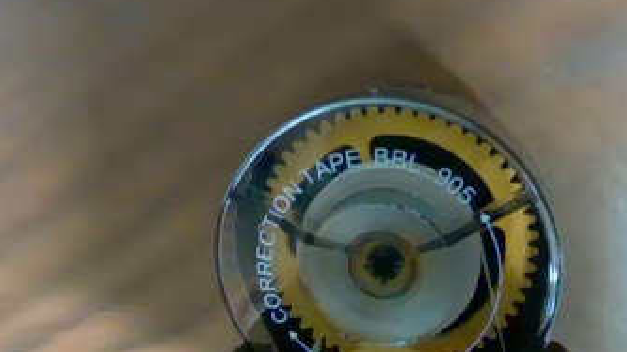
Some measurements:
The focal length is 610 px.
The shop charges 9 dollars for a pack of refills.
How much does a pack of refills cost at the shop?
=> A pack of refills costs 9 dollars.
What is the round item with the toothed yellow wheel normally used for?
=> It is normally used to cover up writing mistakes on paper.
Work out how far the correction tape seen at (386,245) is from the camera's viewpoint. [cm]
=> 8.6
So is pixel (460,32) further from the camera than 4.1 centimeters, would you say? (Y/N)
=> Y
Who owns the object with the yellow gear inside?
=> The photo doesn't show who owns it, so I can't tell.
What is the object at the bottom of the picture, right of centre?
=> It is a correction tape dispenser with a clear case.
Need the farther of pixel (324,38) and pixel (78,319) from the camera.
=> pixel (78,319)
